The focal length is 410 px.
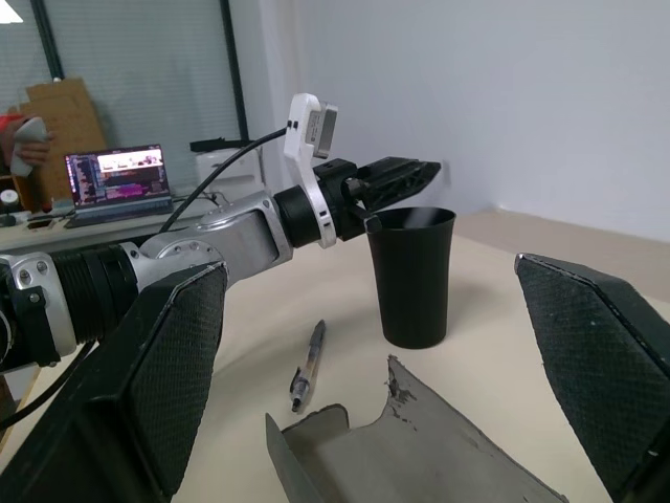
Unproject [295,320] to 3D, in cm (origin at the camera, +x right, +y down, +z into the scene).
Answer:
(-3.7, 7.6, 45.4)

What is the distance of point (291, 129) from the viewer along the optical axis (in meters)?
0.32

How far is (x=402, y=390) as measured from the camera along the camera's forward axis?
27.3 centimetres

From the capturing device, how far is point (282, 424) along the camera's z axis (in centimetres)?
29.6

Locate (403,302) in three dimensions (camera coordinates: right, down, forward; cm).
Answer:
(6.4, 4.5, 36.0)

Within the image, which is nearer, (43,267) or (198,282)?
(198,282)

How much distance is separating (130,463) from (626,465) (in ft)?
0.25

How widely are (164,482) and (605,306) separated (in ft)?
0.26

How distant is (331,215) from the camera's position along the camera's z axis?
1.078ft

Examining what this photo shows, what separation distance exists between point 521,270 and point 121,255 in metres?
0.24

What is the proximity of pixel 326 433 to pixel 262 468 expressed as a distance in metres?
0.05

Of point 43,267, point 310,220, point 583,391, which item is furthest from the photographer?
point 310,220

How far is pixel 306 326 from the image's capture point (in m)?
0.44

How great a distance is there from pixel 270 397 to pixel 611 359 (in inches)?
11.57

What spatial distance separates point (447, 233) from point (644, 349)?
0.957 feet

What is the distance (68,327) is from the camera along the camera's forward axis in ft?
0.78

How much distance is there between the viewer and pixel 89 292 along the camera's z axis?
243 mm

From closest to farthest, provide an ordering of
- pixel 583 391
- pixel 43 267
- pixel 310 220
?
pixel 583 391 < pixel 43 267 < pixel 310 220

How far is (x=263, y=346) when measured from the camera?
40.8 centimetres

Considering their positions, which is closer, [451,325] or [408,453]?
[408,453]

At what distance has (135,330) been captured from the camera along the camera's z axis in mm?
65

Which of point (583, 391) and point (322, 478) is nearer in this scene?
point (583, 391)

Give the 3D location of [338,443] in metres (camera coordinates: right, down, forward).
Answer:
(0.006, 0.126, 0.268)
